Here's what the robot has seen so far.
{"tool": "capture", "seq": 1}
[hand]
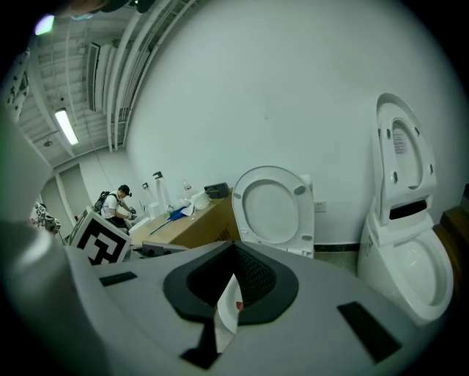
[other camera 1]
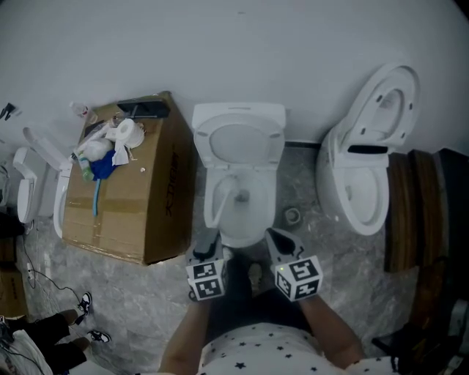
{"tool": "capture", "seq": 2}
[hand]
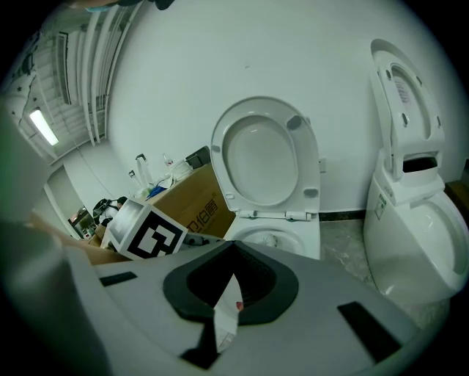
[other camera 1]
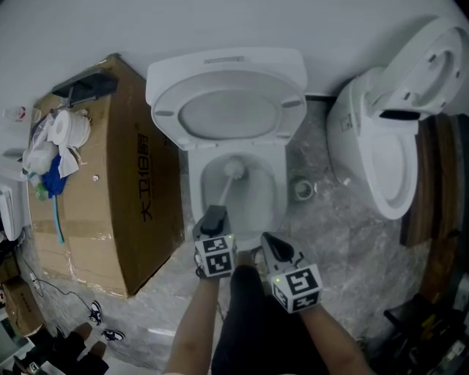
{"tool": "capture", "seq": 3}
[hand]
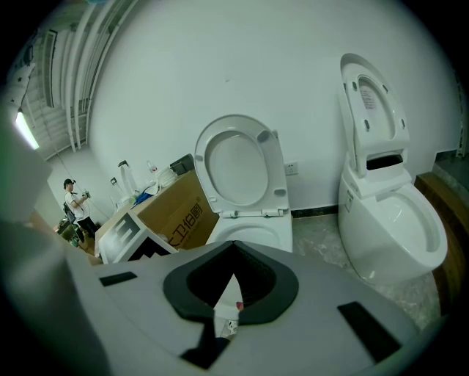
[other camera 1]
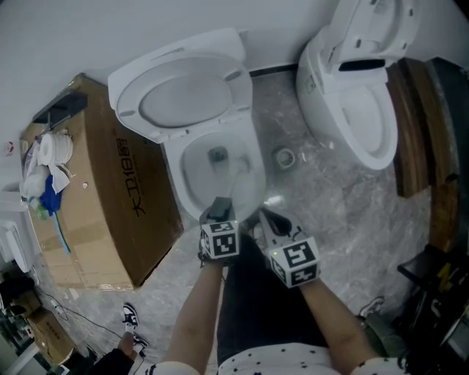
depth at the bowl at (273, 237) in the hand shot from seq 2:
38.8 cm
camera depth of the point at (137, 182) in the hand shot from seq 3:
112.2 cm
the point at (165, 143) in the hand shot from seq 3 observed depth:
79.3 cm
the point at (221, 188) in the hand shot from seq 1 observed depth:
78.9 cm
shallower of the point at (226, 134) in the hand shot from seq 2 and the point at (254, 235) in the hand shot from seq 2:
the point at (226, 134) in the hand shot from seq 2
